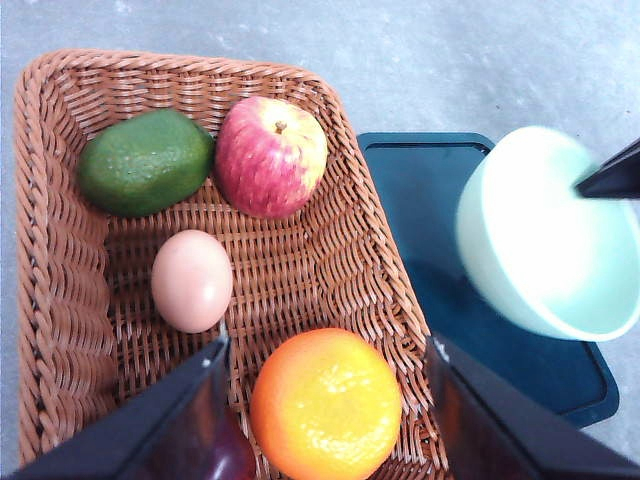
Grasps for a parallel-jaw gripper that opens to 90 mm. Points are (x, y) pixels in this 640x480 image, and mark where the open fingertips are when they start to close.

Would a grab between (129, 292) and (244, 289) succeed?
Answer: Yes

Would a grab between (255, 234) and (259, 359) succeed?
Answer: No

